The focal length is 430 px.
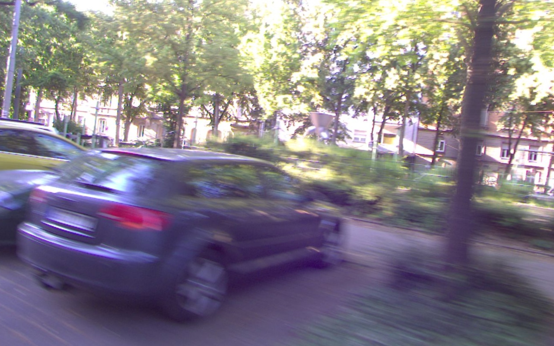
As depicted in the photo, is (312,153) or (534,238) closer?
(534,238)

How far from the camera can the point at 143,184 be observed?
3.76 metres

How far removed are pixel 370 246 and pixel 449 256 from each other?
10.7 feet

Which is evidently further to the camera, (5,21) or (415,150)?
(415,150)

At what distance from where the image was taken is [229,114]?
48.9m

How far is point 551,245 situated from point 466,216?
544cm

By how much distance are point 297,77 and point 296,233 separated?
31389 millimetres

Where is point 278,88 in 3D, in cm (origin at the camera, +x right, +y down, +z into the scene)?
(11, -587, 3073)

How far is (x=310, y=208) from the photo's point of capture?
5.22 meters

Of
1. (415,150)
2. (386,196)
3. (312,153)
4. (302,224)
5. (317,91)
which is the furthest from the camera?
(415,150)

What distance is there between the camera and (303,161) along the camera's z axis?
12.5 m

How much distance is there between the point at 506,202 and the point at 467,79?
21.8 ft

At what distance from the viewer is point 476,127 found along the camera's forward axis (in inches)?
157

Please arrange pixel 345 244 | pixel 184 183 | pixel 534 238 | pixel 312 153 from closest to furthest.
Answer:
pixel 184 183
pixel 345 244
pixel 534 238
pixel 312 153

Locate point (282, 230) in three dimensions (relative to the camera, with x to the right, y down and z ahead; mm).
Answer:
(71, 606, 4693)

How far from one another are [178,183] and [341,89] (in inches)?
1385

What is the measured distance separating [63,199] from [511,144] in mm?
51400

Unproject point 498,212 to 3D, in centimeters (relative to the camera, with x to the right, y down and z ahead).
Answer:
(470, 81, 873)

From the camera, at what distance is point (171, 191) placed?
11.5 feet

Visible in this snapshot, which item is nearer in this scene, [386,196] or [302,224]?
[302,224]

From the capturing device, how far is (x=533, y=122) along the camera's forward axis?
36234 mm

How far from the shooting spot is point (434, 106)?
43.1 metres

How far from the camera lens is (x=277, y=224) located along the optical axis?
456cm
